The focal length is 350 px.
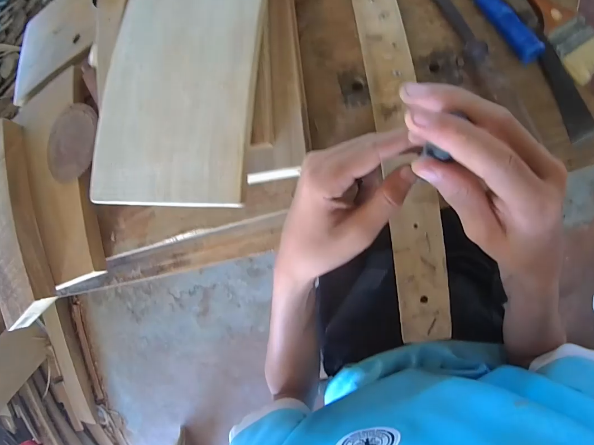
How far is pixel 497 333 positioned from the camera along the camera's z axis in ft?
0.997

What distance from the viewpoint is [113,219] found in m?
0.344

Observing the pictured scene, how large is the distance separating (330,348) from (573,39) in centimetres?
43.4

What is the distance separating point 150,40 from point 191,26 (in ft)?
0.146

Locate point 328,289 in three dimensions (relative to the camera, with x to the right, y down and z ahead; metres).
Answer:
(0.042, 0.091, 0.463)

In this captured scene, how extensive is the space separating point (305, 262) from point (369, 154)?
3.19 inches

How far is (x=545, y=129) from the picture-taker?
243mm

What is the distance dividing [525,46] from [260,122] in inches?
9.45

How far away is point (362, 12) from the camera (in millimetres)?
270

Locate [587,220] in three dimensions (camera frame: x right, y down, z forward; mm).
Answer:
(955, 4, 842)

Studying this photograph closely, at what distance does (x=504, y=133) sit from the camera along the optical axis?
120 mm

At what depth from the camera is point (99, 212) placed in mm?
348

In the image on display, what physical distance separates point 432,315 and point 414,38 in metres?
0.248

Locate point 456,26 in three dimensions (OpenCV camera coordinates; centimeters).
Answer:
(14.3, -18.0, 25.3)

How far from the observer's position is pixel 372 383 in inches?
12.93

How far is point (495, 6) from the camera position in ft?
0.765

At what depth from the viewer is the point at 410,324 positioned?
10.16 inches

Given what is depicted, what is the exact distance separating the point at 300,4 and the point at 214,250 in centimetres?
26.3
